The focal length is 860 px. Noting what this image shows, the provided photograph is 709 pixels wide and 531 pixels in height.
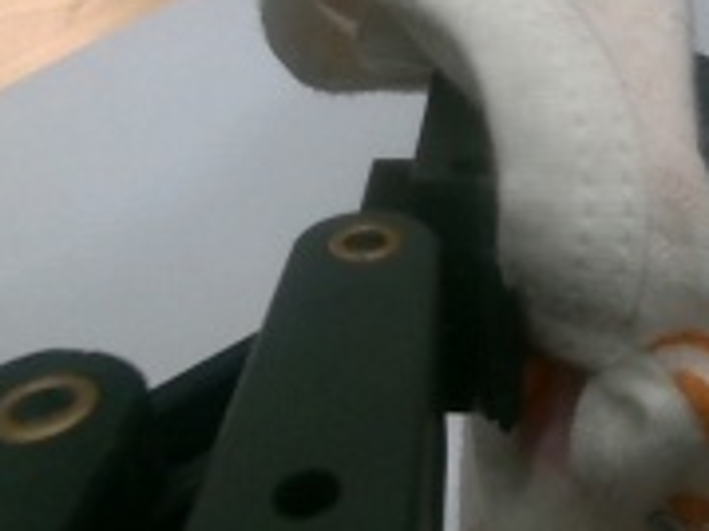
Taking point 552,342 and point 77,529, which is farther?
point 552,342

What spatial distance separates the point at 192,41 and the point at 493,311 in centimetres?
35.6

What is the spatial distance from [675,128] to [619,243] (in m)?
0.017

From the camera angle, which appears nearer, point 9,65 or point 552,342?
point 552,342

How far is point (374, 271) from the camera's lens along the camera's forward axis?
0.077 m

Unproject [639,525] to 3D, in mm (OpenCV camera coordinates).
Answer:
(28, 25, 81)

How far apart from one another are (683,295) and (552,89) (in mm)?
24

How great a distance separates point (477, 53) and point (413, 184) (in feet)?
0.049

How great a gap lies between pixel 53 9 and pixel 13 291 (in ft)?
0.628

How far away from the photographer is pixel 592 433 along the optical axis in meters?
0.079

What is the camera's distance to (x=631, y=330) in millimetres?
79

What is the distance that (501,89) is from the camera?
85 millimetres

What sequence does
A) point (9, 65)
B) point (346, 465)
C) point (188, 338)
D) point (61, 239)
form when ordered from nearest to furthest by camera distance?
1. point (346, 465)
2. point (188, 338)
3. point (61, 239)
4. point (9, 65)

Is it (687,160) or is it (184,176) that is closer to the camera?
(687,160)

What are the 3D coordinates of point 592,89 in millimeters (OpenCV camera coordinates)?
(24, -17, 82)

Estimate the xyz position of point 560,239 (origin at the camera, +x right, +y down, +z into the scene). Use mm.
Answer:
(19, -2, 79)

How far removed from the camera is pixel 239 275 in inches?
13.33

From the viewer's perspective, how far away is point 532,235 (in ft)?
0.266

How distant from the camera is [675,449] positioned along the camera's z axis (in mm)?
76

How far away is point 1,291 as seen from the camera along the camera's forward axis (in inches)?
13.57

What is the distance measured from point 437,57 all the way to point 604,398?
4.1 centimetres

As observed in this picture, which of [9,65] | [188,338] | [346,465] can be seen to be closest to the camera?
[346,465]

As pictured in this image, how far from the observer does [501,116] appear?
0.085 metres
